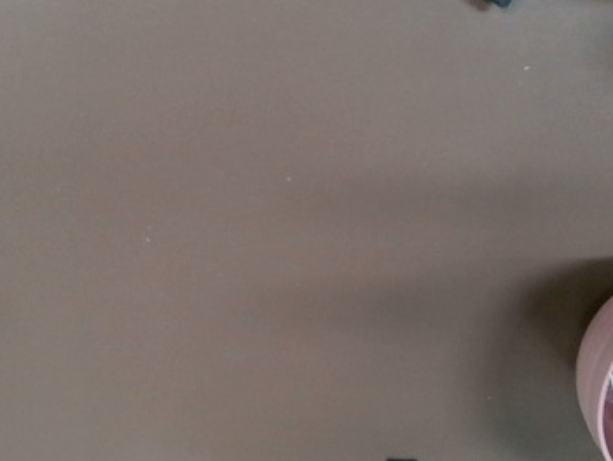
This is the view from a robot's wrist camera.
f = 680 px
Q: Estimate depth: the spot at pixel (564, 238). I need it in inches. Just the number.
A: 22.3
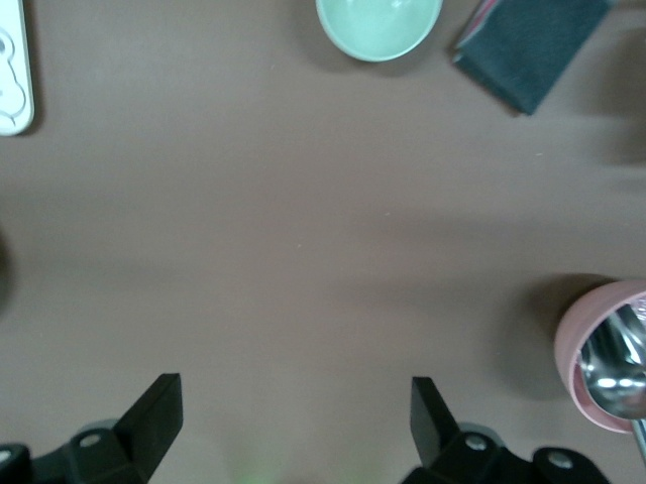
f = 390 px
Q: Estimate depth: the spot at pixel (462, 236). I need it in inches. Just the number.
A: 19.6
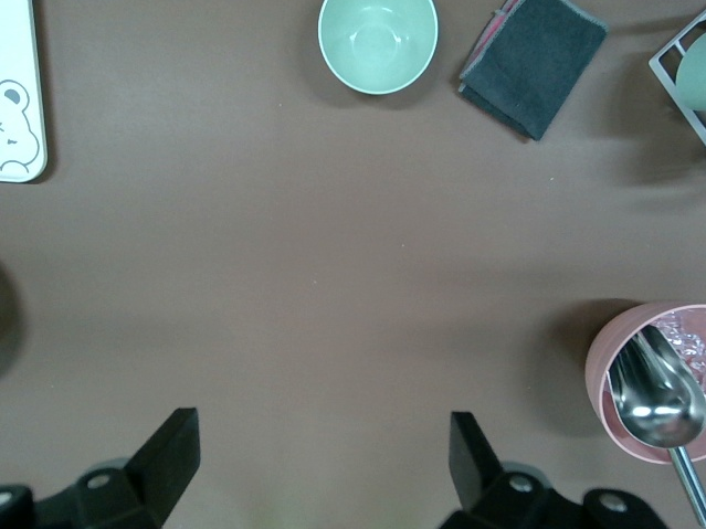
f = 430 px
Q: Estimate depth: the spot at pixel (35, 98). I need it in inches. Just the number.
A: 18.8
